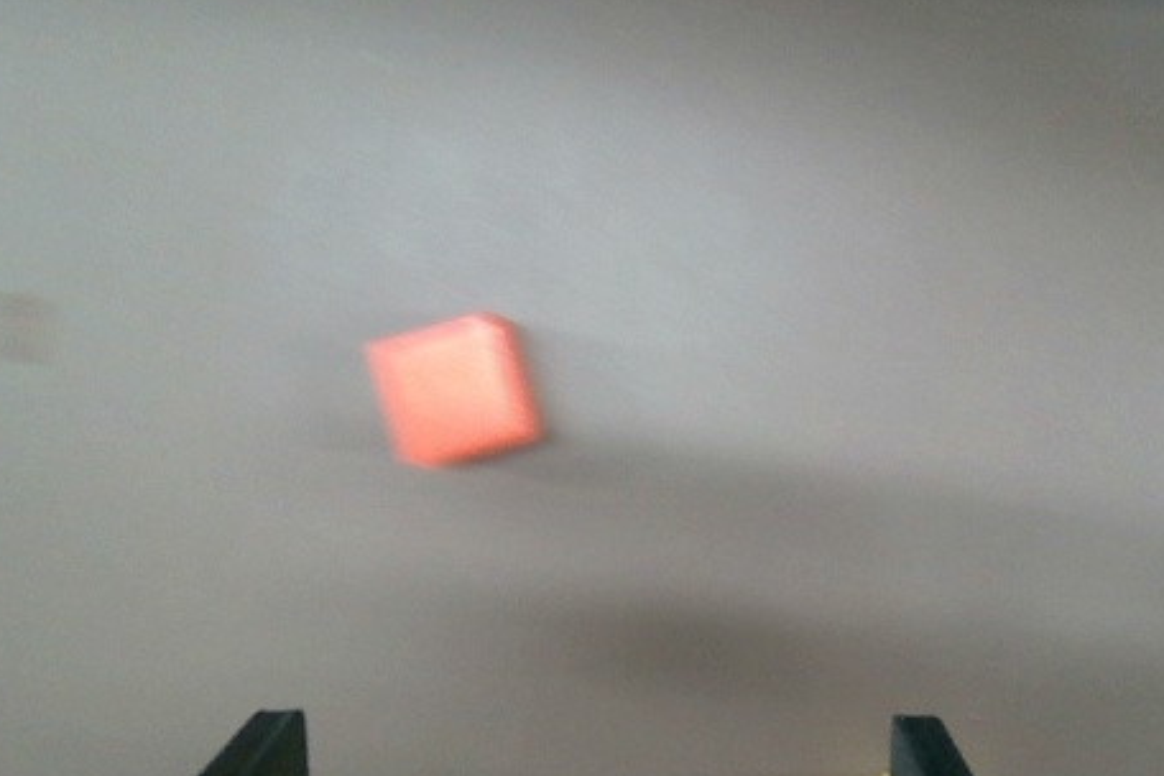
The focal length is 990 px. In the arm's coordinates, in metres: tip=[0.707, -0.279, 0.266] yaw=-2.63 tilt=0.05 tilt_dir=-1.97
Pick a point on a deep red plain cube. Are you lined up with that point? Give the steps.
Deep red plain cube: at (455, 389)
Spot straight below the gripper: (617, 472)
Offset right in the picture ~ -0.061 m
Offset up in the picture ~ 0.041 m
Picture right, in the arm's axes = (cos(yaw), sin(yaw)) = (cos(-2.63), sin(-2.63)) = (-0.872, -0.490)
Picture up, in the arm's axes = (-sin(yaw), cos(yaw)) = (0.490, -0.872)
Move = offset right * picture right + offset up * picture up = -0.061 * (-0.872, -0.490) + 0.041 * (0.490, -0.872) = (0.073, -0.006) m
Goal = tip + move = (0.707, -0.279) + (0.073, -0.006) = (0.780, -0.285) m
Length of the move = sqrt(0.073**2 + (-0.006)**2) = 0.073 m
Lined up (within 0.02 m)? 0.073 >= 0.02, so no
